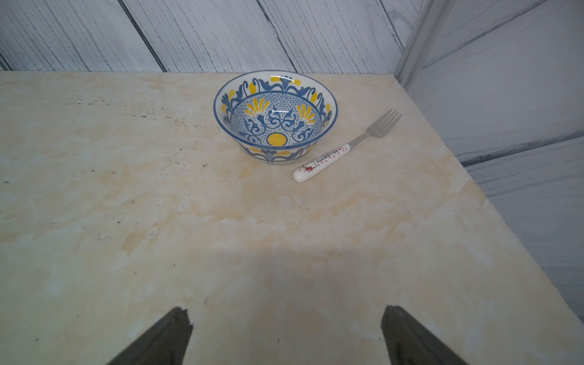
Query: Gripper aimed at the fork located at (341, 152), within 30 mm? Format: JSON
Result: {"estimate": false}
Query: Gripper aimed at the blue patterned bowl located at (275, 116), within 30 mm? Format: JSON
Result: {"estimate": false}
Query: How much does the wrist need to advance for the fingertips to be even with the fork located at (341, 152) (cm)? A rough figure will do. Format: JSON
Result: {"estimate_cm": 16}
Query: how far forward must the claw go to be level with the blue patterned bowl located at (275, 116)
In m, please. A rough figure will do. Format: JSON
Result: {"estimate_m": 0.18}
